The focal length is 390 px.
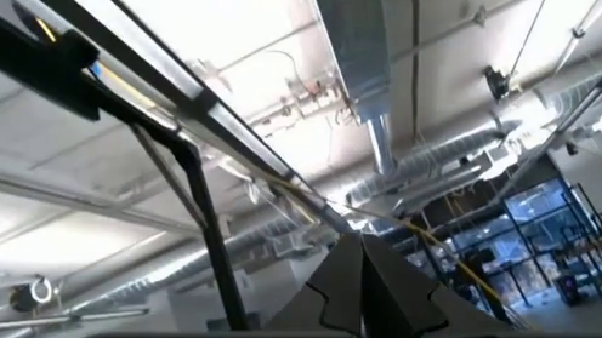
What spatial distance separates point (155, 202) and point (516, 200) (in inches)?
188.96

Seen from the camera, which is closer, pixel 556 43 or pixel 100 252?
pixel 556 43

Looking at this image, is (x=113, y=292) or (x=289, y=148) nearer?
(x=289, y=148)

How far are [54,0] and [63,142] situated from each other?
7.391ft

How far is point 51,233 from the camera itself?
404.5 cm

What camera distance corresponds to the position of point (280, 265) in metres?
5.808

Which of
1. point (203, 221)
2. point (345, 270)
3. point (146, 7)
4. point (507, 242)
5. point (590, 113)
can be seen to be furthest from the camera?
point (507, 242)

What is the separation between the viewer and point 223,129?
1.930 meters

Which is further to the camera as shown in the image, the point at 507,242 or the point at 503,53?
the point at 507,242

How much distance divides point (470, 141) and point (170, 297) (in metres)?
4.629

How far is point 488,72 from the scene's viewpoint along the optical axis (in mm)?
4030

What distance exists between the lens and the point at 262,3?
2375 millimetres

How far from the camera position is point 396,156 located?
5195mm

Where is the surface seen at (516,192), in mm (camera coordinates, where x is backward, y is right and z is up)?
(-5555, 3142, -336)

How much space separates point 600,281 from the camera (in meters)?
4.777

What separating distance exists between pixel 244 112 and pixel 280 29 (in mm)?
892

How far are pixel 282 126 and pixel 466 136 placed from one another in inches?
108.57

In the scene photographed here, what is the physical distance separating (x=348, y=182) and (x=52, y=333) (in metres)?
4.167

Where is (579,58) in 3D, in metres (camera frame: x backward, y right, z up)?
(-4.286, 3.148, 1.251)

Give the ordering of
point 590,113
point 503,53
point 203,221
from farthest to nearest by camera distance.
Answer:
1. point 590,113
2. point 503,53
3. point 203,221

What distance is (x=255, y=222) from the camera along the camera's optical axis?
533.3 centimetres

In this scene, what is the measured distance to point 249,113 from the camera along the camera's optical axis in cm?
335.5

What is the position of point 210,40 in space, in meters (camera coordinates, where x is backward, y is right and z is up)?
(-2.512, -0.554, 0.792)
